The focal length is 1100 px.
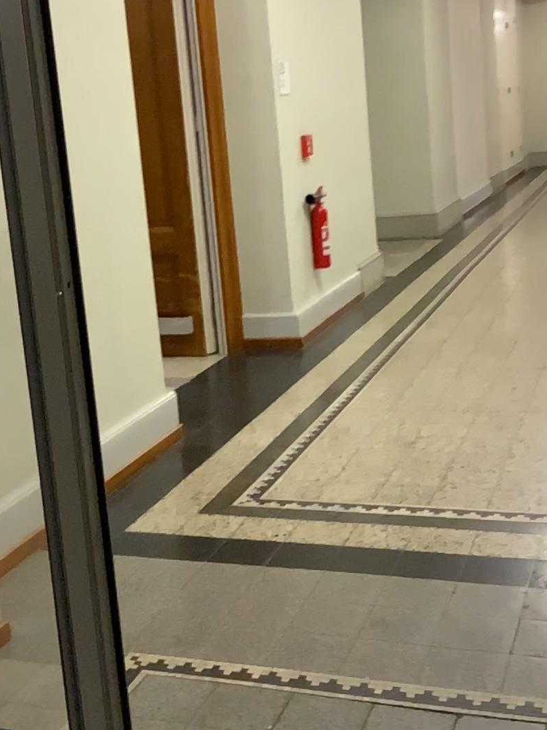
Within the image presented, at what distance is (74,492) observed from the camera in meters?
2.26

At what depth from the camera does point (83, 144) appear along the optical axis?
166 inches

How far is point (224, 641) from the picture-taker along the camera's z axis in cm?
307

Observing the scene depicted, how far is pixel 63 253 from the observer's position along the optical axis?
2159 millimetres

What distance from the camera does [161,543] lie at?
3.81 metres

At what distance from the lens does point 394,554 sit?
140 inches

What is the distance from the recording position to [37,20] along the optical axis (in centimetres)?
204

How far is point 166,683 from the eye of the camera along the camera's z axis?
113 inches

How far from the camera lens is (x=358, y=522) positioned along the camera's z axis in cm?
384
